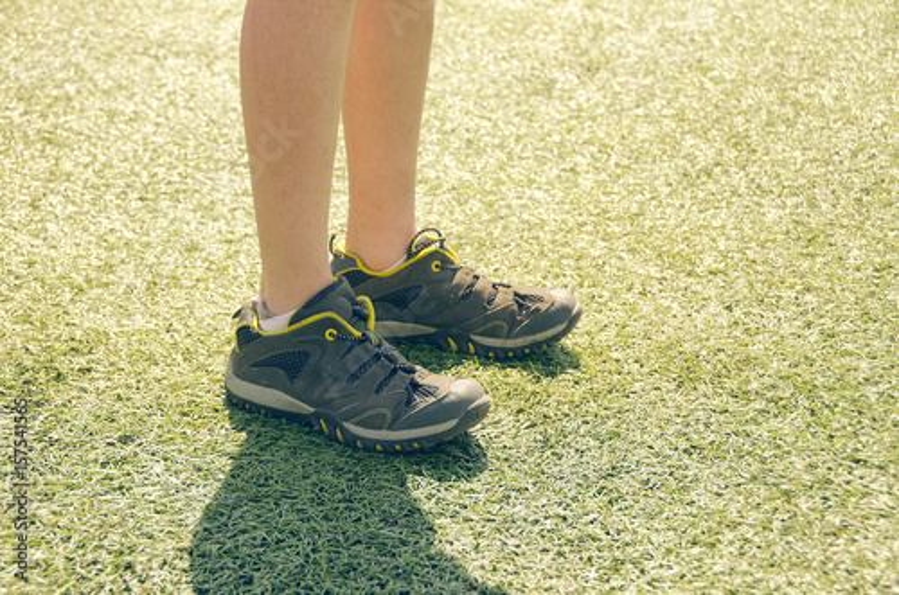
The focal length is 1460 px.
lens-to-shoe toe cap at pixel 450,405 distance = 1.38 metres
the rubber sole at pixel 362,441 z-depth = 1.40 metres
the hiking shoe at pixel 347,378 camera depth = 1.41 metres
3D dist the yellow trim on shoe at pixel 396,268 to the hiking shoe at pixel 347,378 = 0.17 metres
